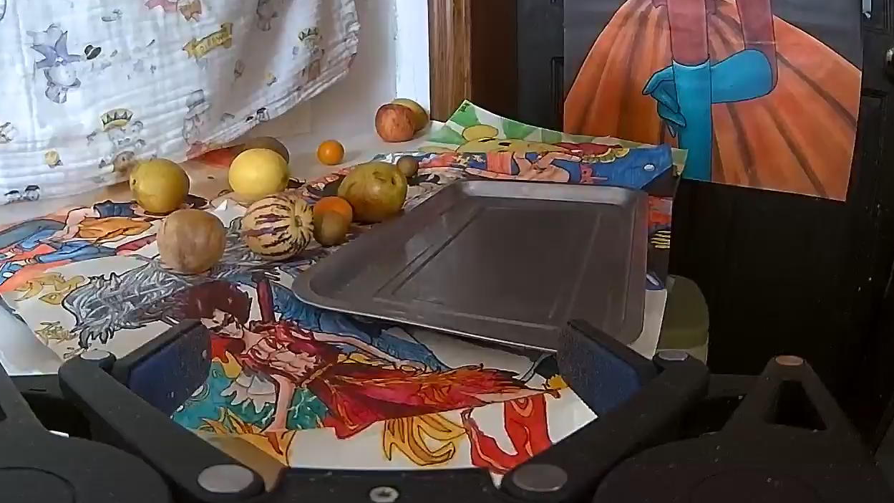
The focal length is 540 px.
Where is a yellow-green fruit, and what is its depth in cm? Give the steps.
Pixel: (260, 171)
Opposite edges: (229, 183), (286, 162)
Span in pixels = sqrt((286 - 229)^2 + (183 - 162)^2) = 61 px
True span ≈ 6.0 cm
Depth = focal length * true span / span in pixels = 540 * 6.0 / 61 = 53.1 cm
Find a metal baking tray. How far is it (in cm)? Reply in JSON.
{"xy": [491, 259], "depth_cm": 37.7}
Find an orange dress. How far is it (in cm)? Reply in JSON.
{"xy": [789, 139], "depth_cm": 75.5}
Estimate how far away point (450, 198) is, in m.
0.513
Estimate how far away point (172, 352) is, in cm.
10.4
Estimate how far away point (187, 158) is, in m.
0.582
